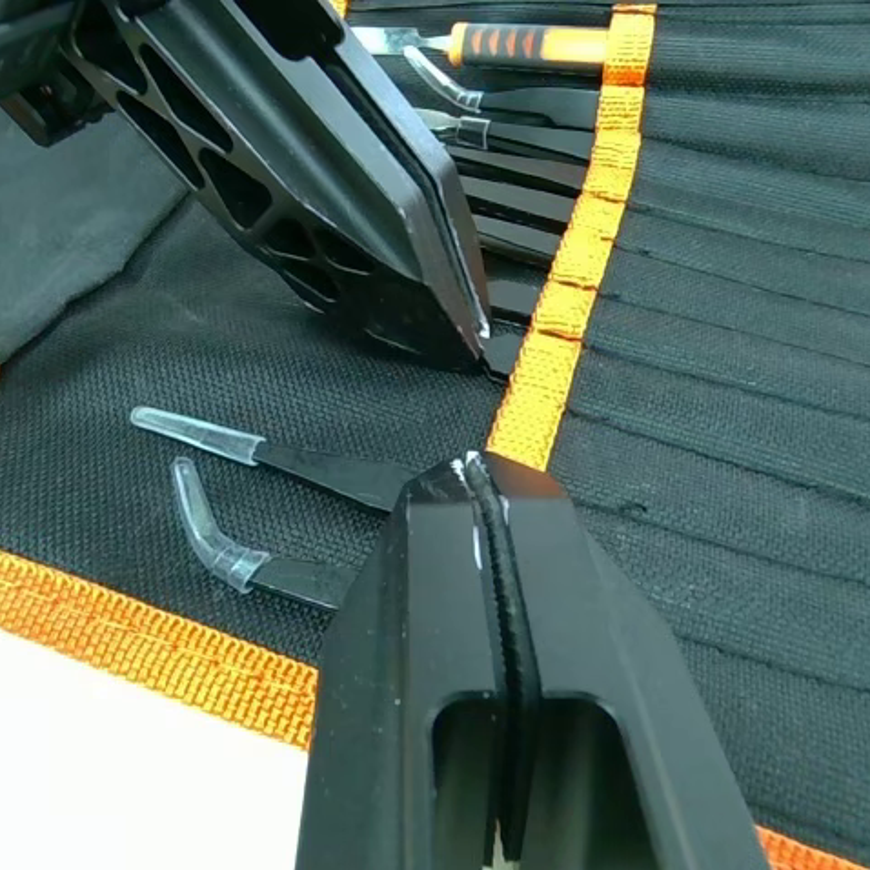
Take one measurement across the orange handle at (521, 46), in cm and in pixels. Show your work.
Actual size ≈ 3.8 cm
Opposite edges: (450, 43), (605, 50)
Size in the image = √((605 - 450)² + (50 - 43)²) = 155 px
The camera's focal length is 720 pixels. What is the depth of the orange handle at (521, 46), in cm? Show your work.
Depth = focal length × actual size / size in the image = 720 × 3.8 / 155 = 17.7 cm
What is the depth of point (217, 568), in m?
0.104
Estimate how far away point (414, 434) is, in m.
0.122
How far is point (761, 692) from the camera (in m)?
0.093
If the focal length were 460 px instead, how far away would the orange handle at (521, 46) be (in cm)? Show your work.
Depth = focal length × actual size / size in the image = 460 × 3.8 / 155 = 11.3 cm
